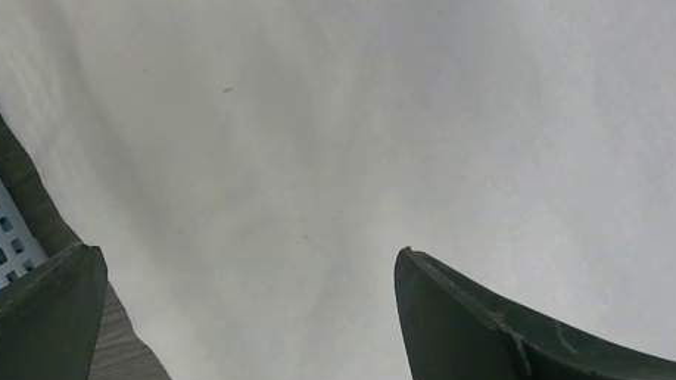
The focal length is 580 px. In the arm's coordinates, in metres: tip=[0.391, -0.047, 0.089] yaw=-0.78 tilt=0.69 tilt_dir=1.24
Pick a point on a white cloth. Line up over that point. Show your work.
White cloth: at (279, 61)
Where the gripper would land: (317, 190)
Error right in the picture ~ -0.015 m
Error up in the picture ~ 0.047 m
Picture right, in the arm's axes = (cos(yaw), sin(yaw)) = (cos(-0.78), sin(-0.78)) = (0.711, -0.703)
Picture up, in the arm's axes = (-sin(yaw), cos(yaw)) = (0.703, 0.711)
Move = error right * picture right + error up * picture up = -0.015 * (0.711, -0.703) + 0.047 * (0.703, 0.711) = (0.022, 0.044) m
New position = tip + move = (0.391, -0.047) + (0.022, 0.044) = (0.413, -0.003) m
Distance to move = sqrt(0.022**2 + 0.044**2) = 0.049 m
Lined up before the move (within 0.02 m)? 0.049 >= 0.02, so no
